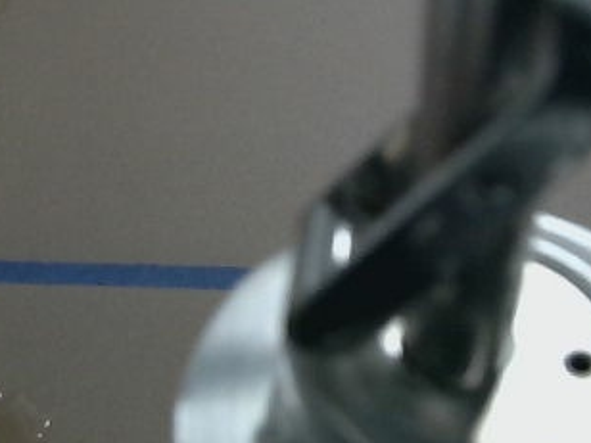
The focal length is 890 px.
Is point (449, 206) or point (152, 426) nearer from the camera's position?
point (449, 206)

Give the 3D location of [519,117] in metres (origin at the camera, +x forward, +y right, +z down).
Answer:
(0.105, 0.027, -0.012)

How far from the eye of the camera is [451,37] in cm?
10.9

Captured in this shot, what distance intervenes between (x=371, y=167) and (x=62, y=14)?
12.61 inches

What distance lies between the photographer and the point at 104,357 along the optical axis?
0.28 m

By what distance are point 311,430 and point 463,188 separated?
4.8cm

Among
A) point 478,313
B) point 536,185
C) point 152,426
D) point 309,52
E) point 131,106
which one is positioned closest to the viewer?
point 536,185

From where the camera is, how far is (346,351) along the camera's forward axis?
0.14 m

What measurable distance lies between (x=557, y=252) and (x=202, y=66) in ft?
0.86

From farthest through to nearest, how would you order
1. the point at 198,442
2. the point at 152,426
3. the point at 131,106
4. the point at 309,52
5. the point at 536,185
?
the point at 309,52 > the point at 131,106 > the point at 152,426 > the point at 198,442 > the point at 536,185

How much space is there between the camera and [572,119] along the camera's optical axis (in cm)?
10.2

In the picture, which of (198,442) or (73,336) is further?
(73,336)

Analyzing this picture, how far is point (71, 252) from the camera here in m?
0.31

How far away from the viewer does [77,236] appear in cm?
31.9

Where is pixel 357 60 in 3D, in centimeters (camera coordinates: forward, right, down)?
(39.1, 2.8, -7.2)

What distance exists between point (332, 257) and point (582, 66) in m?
0.05

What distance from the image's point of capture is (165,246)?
31.5 cm

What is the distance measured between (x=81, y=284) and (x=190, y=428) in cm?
15.9

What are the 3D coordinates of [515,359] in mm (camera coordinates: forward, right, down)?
(141, 35, 22)

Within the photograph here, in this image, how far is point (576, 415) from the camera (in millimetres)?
135

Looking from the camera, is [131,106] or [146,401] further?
[131,106]

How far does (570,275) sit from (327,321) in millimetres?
47

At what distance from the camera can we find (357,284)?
0.13 meters
